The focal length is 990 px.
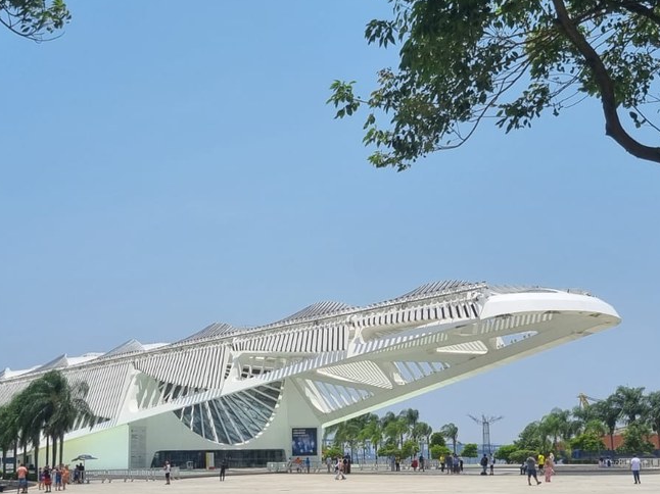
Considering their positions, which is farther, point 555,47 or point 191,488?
point 191,488

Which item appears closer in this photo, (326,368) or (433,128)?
(433,128)

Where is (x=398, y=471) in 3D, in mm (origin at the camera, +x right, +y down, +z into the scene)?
(5174, 16822, 73515)

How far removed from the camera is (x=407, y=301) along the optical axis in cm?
7045

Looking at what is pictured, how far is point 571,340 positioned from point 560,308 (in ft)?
28.7

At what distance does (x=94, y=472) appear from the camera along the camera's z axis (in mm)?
74642

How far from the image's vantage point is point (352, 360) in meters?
68.7

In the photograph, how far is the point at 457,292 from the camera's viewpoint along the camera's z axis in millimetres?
66987

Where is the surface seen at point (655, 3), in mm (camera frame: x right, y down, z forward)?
(3237, -2413, 10143)

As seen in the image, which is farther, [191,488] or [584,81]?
[191,488]

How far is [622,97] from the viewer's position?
10.8 meters

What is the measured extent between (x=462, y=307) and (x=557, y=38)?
55.1 m

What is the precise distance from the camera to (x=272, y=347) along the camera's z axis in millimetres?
76629

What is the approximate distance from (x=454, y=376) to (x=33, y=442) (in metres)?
32.5

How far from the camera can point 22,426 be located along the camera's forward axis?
2889 inches

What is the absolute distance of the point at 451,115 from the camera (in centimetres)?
1058

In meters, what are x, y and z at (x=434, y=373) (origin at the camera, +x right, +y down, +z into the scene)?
(7.89, 9.53, 74.47)

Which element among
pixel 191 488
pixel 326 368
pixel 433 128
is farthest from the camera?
pixel 326 368

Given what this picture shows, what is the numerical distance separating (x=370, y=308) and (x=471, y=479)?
809 inches

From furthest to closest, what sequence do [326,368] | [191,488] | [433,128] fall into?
1. [326,368]
2. [191,488]
3. [433,128]

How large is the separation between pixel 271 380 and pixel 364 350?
29.0 feet

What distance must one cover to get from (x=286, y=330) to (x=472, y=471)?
58.5 ft

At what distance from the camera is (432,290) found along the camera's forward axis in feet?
231
